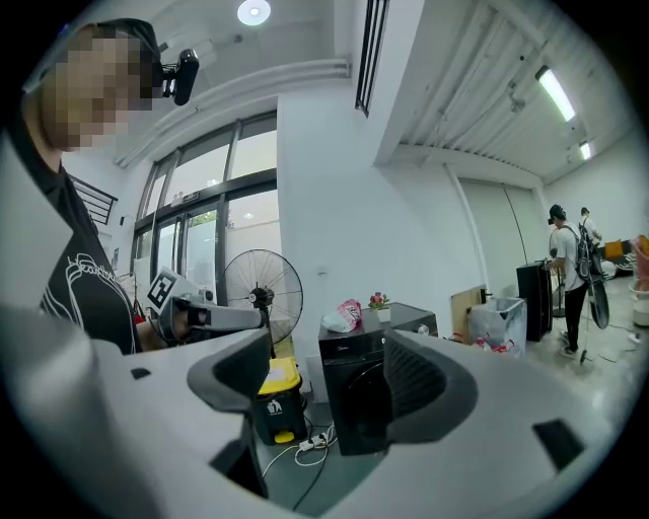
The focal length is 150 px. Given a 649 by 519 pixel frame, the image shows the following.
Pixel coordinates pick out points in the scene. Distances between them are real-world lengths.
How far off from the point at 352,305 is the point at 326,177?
146.8 centimetres

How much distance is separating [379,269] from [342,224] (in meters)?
0.595

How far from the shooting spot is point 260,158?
2140mm

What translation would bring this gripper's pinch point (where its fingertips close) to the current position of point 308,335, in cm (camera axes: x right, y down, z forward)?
(-13.7, 70.4, 128.0)

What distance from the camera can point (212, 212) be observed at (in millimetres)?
2016

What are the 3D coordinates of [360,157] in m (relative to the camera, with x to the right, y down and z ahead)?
(0.466, -1.258, 1.706)

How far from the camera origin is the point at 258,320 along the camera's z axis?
0.194 meters

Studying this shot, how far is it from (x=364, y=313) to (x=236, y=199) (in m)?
2.274

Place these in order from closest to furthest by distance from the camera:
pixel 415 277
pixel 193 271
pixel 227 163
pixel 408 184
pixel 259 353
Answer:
pixel 259 353 < pixel 415 277 < pixel 408 184 < pixel 193 271 < pixel 227 163

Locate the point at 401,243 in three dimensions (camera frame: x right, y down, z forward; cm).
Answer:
(81.5, -14.0, 150.6)

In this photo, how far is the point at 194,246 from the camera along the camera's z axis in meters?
1.937

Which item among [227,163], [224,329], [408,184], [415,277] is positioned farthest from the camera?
[227,163]

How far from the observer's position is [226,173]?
2.061m

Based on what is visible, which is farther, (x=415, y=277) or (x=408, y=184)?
(x=408, y=184)

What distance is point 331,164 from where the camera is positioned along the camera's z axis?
1.699 m

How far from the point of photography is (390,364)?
0.242ft

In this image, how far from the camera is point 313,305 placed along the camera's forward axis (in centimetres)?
143.6

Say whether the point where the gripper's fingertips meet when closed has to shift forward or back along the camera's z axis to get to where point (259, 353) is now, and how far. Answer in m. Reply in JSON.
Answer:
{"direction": "back", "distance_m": 0.034}

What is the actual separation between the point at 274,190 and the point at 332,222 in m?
1.068

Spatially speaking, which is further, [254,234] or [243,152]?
[243,152]

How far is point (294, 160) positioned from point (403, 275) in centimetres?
185.5

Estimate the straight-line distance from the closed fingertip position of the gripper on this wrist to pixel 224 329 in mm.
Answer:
150

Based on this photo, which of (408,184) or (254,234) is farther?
(254,234)

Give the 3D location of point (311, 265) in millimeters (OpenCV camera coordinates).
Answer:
(-116, 79, 1503)

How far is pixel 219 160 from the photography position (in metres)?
2.223

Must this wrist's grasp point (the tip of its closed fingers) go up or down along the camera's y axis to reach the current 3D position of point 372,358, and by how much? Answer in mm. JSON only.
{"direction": "down", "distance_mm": 410}

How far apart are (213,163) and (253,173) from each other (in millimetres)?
1145
